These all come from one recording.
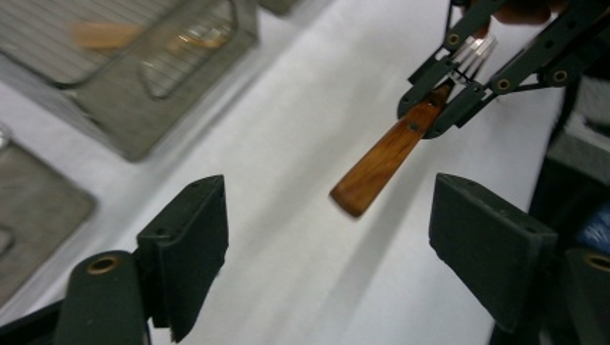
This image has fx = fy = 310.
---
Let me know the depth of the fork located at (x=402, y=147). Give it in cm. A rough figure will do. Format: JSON {"result_cm": 15}
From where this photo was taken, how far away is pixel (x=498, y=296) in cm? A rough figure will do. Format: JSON {"result_cm": 7}
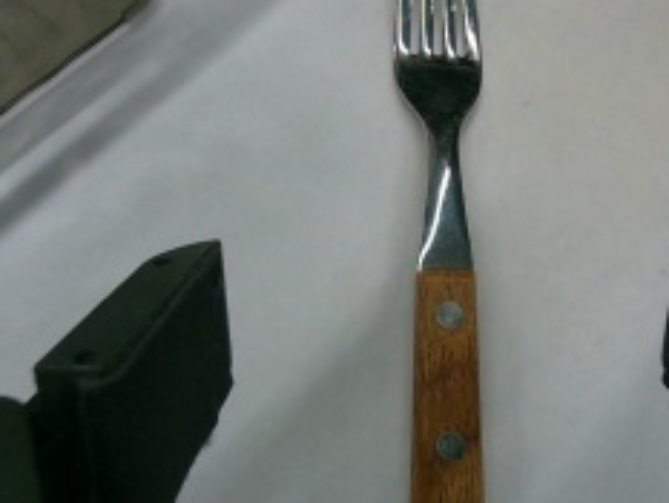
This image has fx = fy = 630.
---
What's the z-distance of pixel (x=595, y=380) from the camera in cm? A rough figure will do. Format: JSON {"result_cm": 14}
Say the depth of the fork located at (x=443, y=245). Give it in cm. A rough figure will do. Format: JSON {"result_cm": 14}
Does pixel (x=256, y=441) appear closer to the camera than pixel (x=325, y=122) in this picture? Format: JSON {"result": true}
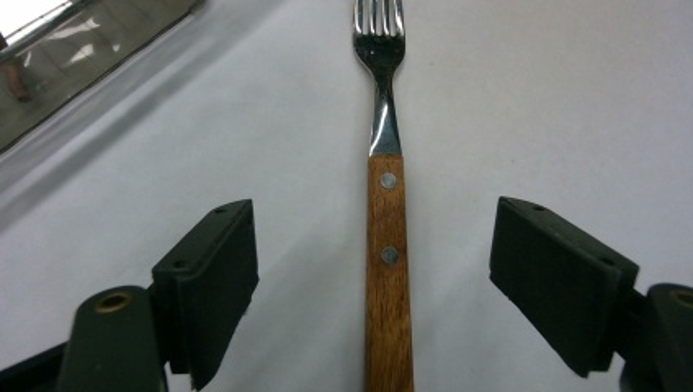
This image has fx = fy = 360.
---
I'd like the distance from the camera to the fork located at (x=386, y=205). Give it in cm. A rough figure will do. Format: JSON {"result_cm": 13}
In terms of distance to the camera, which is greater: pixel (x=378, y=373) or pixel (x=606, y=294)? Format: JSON {"result": "pixel (x=378, y=373)"}
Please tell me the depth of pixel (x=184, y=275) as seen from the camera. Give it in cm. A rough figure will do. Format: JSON {"result_cm": 6}
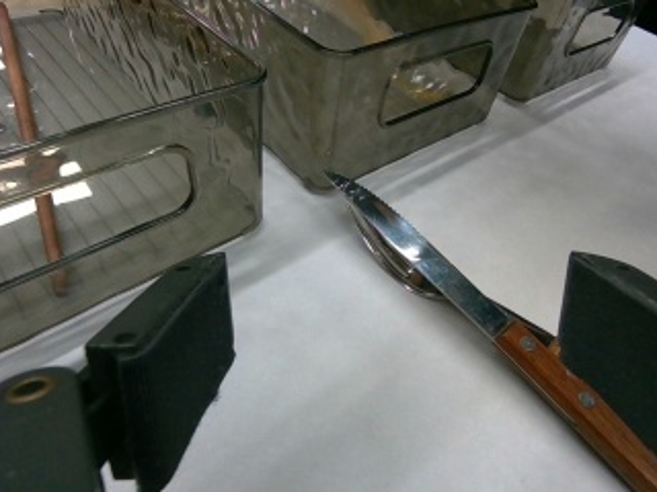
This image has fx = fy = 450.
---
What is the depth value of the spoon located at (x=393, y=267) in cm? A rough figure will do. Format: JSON {"result_cm": 20}
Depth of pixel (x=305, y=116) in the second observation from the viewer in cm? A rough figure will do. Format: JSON {"result_cm": 17}
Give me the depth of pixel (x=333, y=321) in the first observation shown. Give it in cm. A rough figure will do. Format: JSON {"result_cm": 18}
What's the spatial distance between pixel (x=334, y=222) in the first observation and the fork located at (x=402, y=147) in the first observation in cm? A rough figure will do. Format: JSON {"result_cm": 8}
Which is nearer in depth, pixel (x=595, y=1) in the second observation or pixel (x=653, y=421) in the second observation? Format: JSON {"result": "pixel (x=653, y=421) in the second observation"}
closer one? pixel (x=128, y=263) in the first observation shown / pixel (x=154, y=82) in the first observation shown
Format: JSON {"result": "pixel (x=128, y=263) in the first observation shown"}
